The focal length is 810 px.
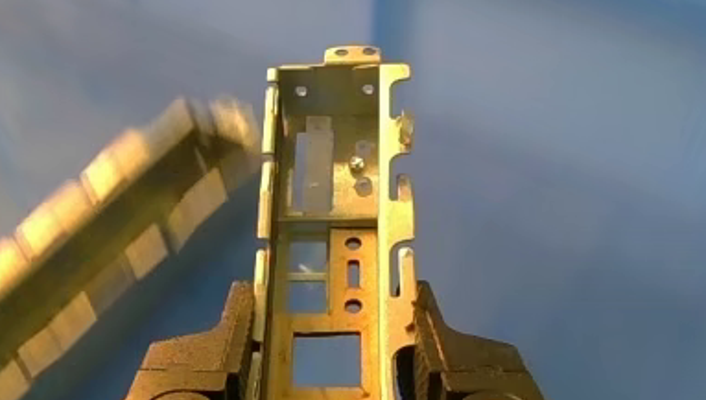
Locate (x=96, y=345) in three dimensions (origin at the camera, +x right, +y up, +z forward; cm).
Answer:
(-7.8, -4.4, 23.6)

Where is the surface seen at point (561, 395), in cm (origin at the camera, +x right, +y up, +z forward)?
(6.1, -5.8, 23.7)

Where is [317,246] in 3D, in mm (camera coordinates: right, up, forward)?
(-8, -10, 169)

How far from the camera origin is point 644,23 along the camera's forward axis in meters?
0.26

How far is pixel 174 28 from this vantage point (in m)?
0.36

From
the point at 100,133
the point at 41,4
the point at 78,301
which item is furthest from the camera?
the point at 41,4

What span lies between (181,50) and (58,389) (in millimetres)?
171

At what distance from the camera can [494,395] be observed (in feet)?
0.36

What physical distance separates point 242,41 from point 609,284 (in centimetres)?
18.2

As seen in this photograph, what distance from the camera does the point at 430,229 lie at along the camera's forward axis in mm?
280

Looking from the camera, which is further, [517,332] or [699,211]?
[699,211]

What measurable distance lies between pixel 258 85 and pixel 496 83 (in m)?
0.10

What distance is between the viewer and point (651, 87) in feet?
0.89

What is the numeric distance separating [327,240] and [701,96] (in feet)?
0.50

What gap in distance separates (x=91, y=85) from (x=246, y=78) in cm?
6.4

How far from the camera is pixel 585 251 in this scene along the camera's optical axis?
27.4 cm

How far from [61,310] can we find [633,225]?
18.8 cm

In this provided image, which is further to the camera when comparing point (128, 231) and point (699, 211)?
point (699, 211)

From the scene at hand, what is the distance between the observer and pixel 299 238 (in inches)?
6.61

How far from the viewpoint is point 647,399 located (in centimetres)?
23.6

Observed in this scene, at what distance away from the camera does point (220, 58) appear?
34.5 centimetres

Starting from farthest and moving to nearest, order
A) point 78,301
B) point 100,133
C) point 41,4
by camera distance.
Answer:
point 41,4 → point 100,133 → point 78,301

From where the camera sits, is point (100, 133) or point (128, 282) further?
point (100, 133)
